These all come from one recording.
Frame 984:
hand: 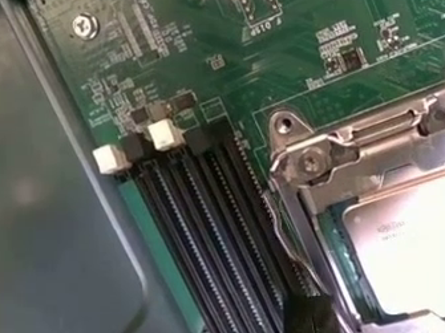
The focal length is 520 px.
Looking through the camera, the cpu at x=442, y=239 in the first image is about fifteen centimetres away.
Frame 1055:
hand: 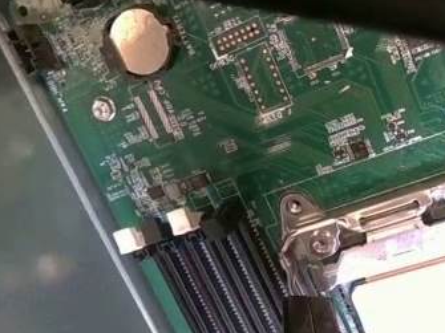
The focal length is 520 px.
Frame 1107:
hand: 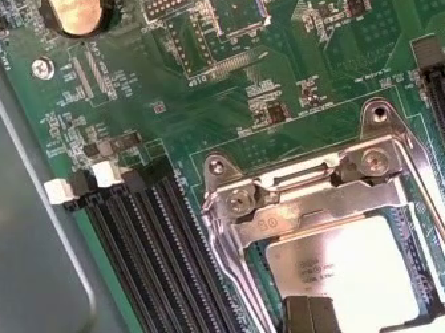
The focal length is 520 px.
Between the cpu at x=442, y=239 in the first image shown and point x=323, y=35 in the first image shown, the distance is seven centimetres.
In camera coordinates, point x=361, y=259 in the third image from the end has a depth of sixteen centimetres.
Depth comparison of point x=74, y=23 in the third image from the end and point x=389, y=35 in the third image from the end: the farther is point x=74, y=23 in the third image from the end.
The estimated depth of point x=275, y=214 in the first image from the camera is seventeen centimetres.
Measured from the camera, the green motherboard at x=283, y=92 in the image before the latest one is sixteen centimetres away.
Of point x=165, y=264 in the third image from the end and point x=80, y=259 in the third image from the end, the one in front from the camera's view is point x=80, y=259 in the third image from the end.
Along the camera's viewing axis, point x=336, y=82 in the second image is fifteen centimetres out.
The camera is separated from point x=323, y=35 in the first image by fifteen centimetres.
